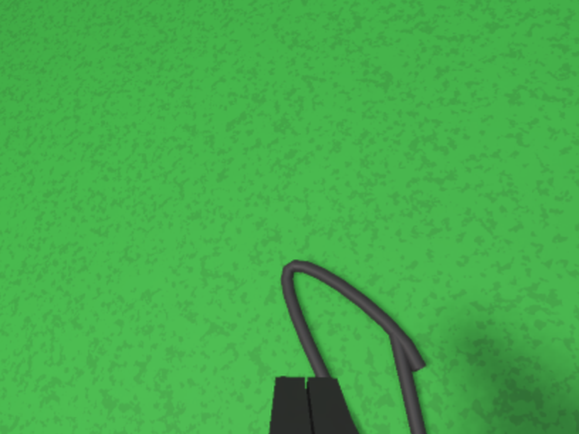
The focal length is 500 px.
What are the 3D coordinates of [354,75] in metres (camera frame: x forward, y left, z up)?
(0.266, -0.034, 0.076)

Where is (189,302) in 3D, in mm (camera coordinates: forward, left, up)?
(242, 48, -41)

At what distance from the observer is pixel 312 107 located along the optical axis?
266 millimetres

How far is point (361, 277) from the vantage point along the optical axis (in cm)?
22.2

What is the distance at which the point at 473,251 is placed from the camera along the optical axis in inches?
8.35

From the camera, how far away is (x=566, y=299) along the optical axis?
0.195 m

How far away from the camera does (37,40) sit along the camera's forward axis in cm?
37.3

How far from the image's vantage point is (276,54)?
29.0 centimetres

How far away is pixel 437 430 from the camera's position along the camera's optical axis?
0.191 meters

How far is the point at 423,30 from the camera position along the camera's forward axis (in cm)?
26.4

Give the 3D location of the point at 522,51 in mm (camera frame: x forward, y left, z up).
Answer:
(242, -111, 79)

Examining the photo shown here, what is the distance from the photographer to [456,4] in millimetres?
265
